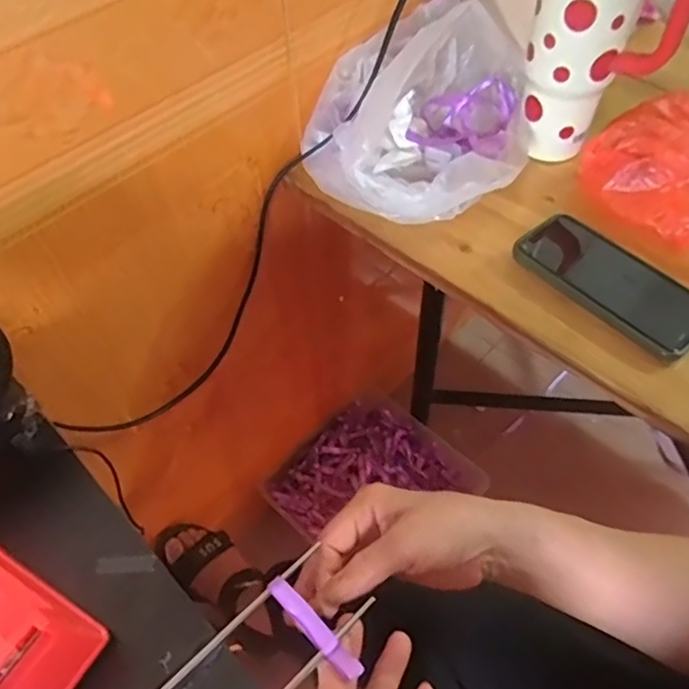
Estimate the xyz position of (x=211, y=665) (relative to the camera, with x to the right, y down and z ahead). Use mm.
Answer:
(-77, 185, 340)

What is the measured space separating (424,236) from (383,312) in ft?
1.913

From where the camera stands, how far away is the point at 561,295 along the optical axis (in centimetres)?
51.2

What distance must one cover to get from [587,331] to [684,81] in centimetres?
42.9

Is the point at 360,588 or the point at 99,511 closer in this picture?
the point at 360,588

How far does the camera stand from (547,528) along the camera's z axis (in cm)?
37.6

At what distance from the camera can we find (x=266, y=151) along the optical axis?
62.0 cm

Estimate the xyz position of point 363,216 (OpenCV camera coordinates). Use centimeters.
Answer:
(1.9, -12.5, 58.5)

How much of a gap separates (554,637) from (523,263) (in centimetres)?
30.7

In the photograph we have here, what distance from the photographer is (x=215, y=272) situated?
661 millimetres

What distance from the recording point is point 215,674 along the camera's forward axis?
33.8cm

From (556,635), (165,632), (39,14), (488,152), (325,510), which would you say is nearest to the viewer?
(165,632)

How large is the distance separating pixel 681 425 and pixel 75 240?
0.505 meters

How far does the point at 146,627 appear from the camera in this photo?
1.170 ft

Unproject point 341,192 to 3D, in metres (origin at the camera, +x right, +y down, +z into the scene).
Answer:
(-0.003, -0.149, 0.587)

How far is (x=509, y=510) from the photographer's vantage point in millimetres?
381

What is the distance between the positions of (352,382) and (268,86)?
0.612 metres

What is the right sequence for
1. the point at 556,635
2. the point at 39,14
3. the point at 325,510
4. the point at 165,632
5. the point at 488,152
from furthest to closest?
the point at 325,510 → the point at 488,152 → the point at 556,635 → the point at 39,14 → the point at 165,632

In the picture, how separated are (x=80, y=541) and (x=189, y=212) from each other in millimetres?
326

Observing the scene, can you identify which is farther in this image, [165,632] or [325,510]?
[325,510]

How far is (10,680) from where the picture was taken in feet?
0.944

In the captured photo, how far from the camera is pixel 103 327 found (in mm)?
585

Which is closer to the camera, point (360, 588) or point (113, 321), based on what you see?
point (360, 588)
